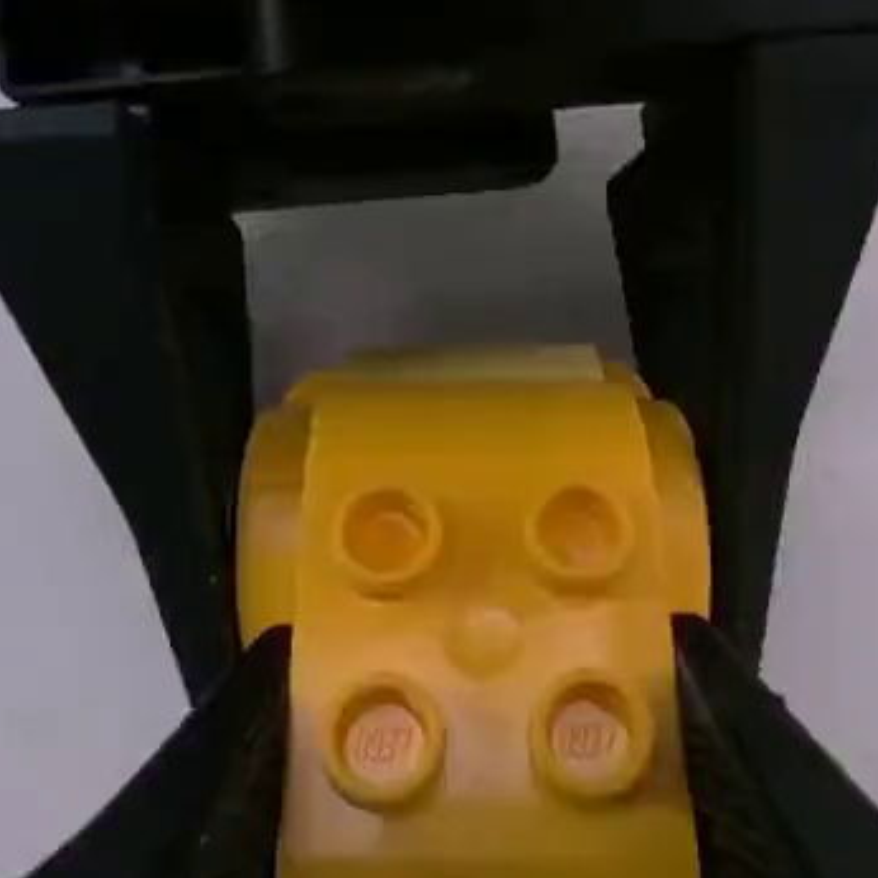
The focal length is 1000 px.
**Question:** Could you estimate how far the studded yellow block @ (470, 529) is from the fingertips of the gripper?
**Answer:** roughly 0.016 meters

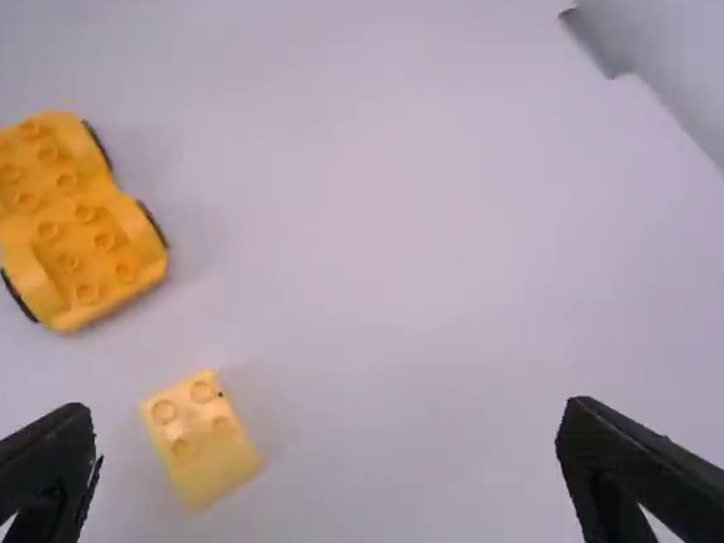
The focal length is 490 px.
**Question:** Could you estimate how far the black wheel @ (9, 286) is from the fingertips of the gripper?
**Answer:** roughly 0.162 meters

